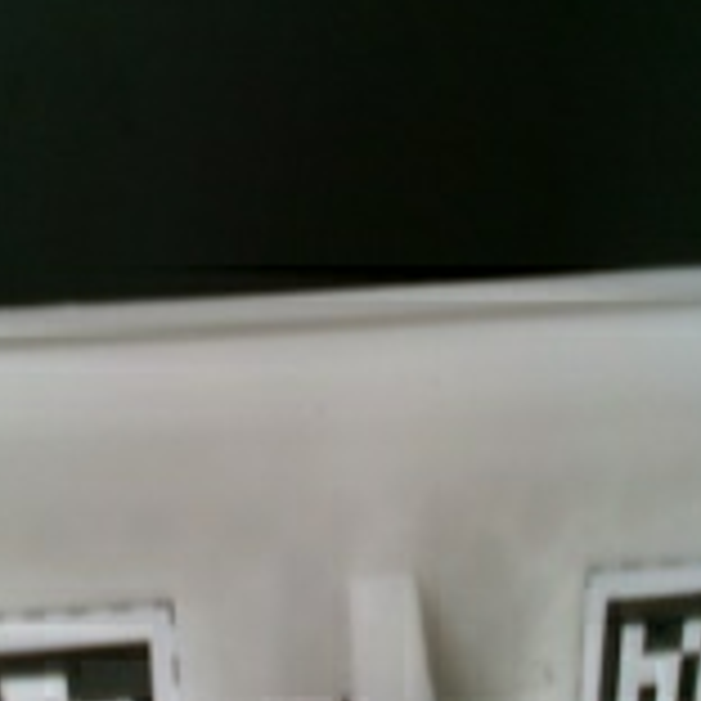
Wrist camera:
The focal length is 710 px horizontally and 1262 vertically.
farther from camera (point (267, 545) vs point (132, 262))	point (132, 262)
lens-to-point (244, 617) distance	10.8 cm
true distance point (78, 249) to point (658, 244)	11.8 cm
